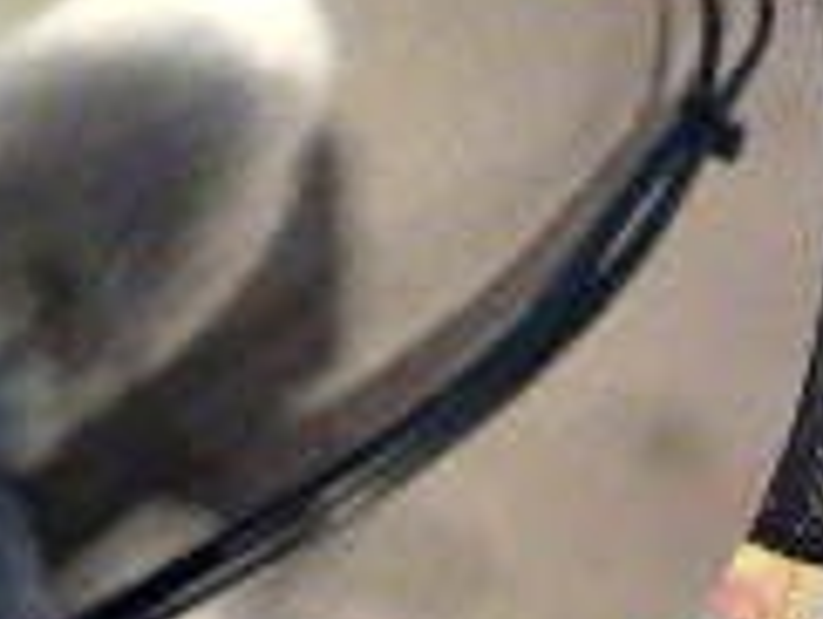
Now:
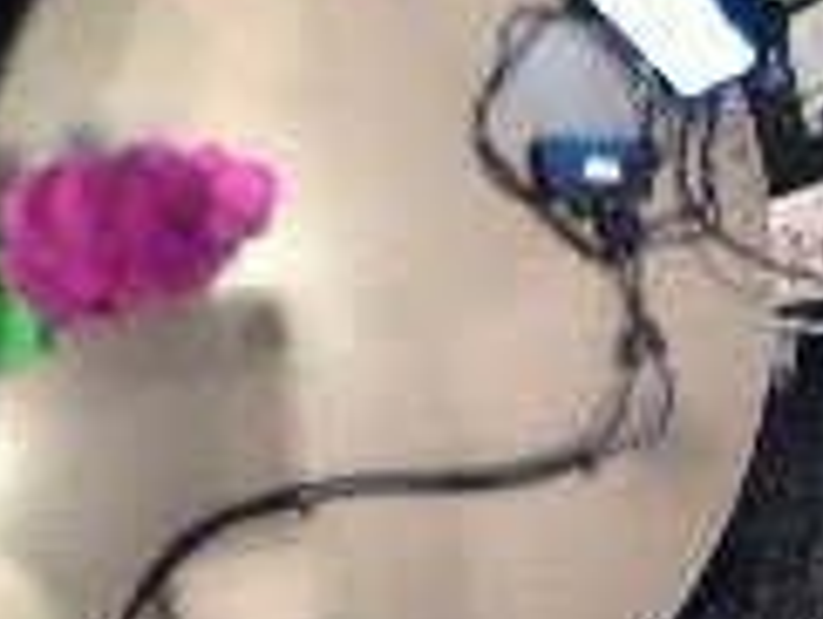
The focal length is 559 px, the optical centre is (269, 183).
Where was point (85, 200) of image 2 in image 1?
out of view
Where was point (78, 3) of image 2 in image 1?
out of view
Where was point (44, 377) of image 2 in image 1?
out of view
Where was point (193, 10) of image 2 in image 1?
out of view
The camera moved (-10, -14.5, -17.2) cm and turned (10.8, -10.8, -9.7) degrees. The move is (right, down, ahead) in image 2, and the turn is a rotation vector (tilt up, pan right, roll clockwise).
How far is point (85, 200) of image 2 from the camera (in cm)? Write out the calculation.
In image 1: out of view, so can't triangulate
Depth by eye ≈ 17.8 cm
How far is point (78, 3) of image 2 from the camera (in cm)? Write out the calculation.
In image 1: out of view, so can't triangulate
Depth by eye ≈ 28.9 cm
